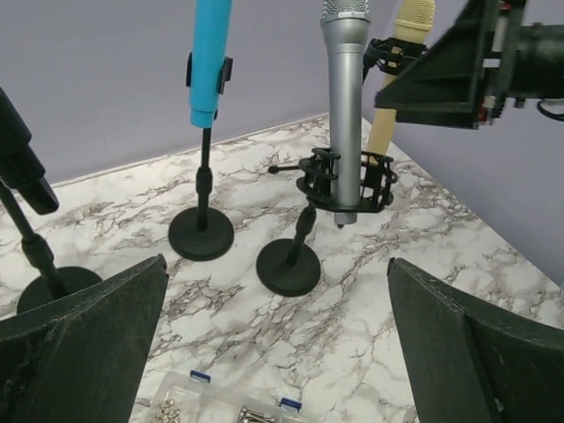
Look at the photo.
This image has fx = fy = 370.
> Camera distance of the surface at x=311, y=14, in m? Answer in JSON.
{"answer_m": 0.741}
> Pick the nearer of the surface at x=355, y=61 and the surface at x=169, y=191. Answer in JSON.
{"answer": "surface at x=355, y=61"}
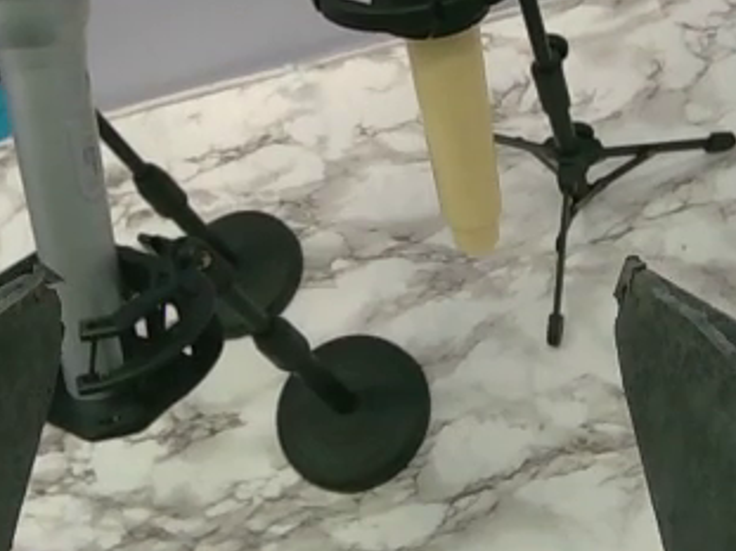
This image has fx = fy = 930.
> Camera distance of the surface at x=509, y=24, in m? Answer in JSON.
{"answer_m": 0.780}
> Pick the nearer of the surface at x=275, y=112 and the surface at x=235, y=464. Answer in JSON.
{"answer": "surface at x=235, y=464"}
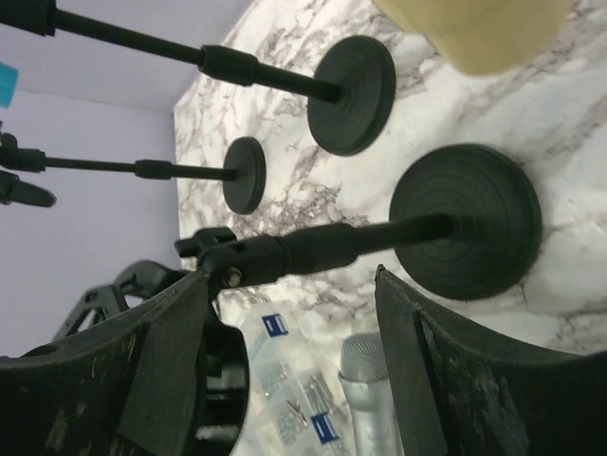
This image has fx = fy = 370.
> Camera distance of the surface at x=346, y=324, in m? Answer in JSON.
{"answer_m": 0.371}
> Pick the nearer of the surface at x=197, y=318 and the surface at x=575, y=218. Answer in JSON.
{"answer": "surface at x=197, y=318"}
